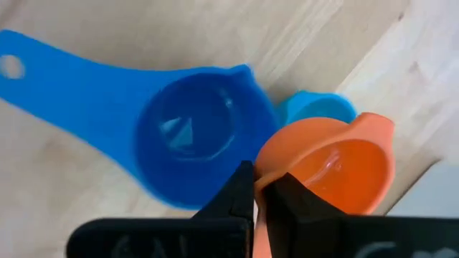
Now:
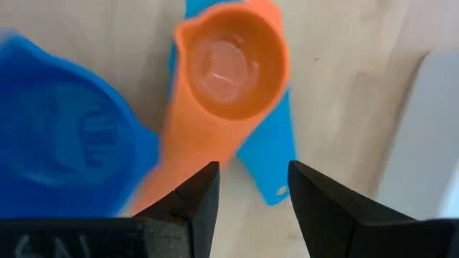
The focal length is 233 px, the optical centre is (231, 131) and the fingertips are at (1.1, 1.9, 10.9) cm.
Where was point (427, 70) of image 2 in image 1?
[434, 174]
